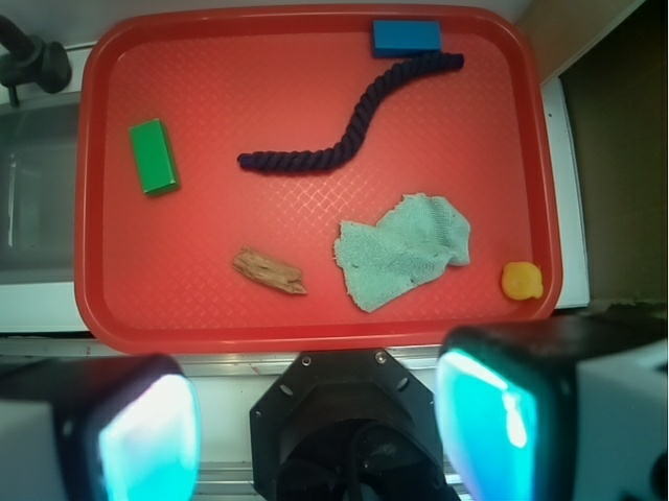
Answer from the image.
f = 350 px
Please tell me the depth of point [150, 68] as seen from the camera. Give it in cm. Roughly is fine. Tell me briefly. Point [150, 68] appears at a camera distance of 31 centimetres.
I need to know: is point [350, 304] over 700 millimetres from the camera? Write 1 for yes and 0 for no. 0
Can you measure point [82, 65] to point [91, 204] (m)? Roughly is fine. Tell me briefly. distance from point [82, 65] to point [91, 204] is roughly 0.15 metres
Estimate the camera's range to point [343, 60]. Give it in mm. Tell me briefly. Point [343, 60] is at a depth of 311 millimetres.
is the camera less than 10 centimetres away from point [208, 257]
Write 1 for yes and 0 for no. 0
